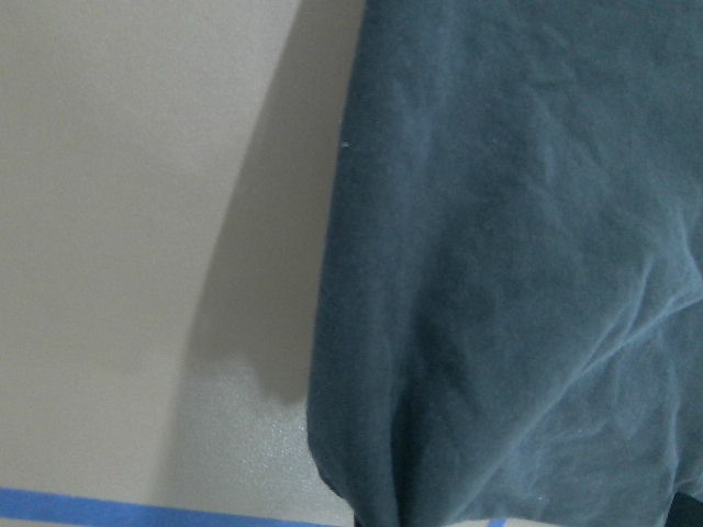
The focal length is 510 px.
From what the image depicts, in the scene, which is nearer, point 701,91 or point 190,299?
point 190,299

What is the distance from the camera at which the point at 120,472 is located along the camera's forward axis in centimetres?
16.2

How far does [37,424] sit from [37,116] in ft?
0.286

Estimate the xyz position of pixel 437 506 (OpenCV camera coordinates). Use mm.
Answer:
(27, 76, 161)

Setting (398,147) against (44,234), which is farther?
(398,147)

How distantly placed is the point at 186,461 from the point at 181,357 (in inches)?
1.50

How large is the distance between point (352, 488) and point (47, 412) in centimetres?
9.1

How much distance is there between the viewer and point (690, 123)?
0.212 m

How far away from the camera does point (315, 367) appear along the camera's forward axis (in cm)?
16.0

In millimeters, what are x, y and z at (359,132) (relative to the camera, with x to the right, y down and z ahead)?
(2, -42, 158)

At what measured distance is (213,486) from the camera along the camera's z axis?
0.580 ft

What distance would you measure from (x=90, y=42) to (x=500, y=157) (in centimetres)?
13.1

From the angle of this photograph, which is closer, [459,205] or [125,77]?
[125,77]

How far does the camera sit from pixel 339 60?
0.154 meters

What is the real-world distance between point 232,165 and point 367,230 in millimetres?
46

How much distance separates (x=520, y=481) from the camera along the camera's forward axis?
0.231 m

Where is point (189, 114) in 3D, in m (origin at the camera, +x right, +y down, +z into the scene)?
(-0.045, -0.042, 0.142)

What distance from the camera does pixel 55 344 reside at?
14.5 centimetres

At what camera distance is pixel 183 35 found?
0.446 ft

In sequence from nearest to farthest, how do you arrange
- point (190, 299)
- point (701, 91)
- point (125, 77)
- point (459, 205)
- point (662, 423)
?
point (125, 77), point (190, 299), point (459, 205), point (701, 91), point (662, 423)

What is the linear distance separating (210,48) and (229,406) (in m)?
0.111

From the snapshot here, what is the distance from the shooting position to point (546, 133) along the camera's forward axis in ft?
0.610

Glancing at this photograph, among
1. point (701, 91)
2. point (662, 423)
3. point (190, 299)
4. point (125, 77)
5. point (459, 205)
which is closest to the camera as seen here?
point (125, 77)
